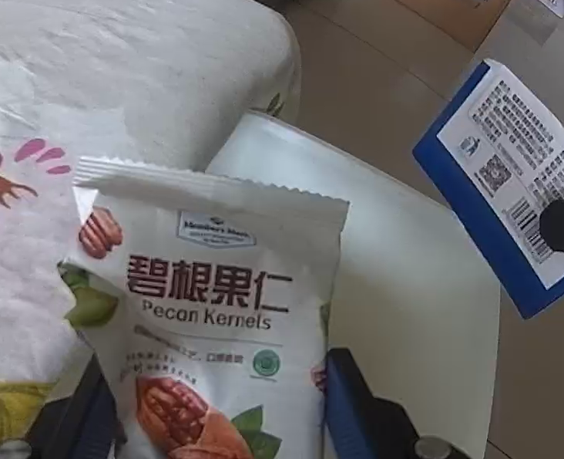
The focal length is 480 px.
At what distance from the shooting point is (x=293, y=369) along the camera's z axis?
112 millimetres

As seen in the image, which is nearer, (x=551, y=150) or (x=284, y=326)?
(x=284, y=326)

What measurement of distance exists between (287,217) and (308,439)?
58 mm

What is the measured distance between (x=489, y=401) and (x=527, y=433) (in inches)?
17.14

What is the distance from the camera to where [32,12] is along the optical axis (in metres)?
0.22

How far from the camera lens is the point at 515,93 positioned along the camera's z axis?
0.16m

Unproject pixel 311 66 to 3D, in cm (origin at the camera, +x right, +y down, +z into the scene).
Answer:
(5.6, -28.0, 78.6)

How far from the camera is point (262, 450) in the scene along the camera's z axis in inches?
4.09

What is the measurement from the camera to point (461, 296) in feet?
0.99

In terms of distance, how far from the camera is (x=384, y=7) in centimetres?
105.1

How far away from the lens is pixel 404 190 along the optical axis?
0.30m

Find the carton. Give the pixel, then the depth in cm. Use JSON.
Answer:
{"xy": [512, 173], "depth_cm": 16.9}

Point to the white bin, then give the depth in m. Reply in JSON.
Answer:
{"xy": [397, 234], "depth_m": 0.323}

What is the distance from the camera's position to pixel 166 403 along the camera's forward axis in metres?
0.11

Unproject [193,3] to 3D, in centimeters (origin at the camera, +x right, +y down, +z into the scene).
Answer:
(-5.0, -13.7, 26.1)

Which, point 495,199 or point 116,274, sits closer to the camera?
point 116,274

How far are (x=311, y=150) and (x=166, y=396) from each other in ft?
0.71

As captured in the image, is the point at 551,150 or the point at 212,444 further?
the point at 551,150

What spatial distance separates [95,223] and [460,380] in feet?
0.77
